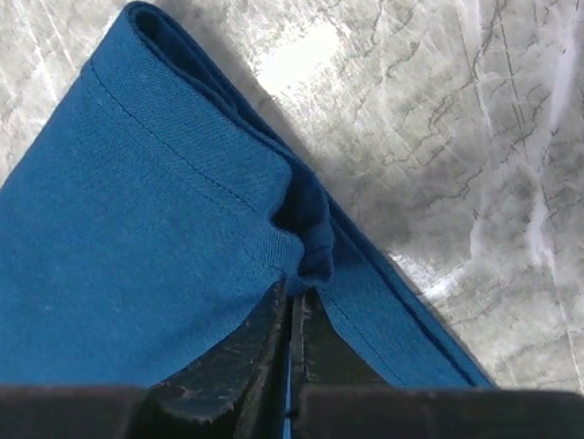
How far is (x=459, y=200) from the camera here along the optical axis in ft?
0.461

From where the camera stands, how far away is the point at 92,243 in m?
0.187

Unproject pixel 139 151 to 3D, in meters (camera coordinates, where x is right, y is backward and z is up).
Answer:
(-0.046, -0.162, 0.020)

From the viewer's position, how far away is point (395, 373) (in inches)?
6.67

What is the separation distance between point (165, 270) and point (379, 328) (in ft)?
0.243

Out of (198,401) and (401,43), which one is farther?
(401,43)

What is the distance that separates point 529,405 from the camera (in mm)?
32

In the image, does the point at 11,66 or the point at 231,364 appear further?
the point at 11,66

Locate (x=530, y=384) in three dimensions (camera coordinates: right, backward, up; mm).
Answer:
(73, -157, -50)

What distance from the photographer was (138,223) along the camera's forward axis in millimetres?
176

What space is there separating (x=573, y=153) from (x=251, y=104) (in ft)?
0.277

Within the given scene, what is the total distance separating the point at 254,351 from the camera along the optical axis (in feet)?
0.311

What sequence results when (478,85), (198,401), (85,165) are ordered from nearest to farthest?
(198,401) → (478,85) → (85,165)

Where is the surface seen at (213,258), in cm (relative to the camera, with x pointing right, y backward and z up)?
(-2.5, -17.0, -1.3)

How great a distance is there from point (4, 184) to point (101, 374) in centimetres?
8.5

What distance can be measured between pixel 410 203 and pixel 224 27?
69 mm

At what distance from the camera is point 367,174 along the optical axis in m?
0.146

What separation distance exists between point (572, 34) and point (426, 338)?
0.303ft

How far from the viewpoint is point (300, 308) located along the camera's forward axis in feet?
0.400

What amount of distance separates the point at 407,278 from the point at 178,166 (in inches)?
2.99

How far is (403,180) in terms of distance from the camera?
14.3 centimetres

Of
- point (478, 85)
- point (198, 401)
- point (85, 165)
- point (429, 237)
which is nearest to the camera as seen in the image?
point (198, 401)

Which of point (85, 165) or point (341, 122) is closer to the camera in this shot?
point (341, 122)
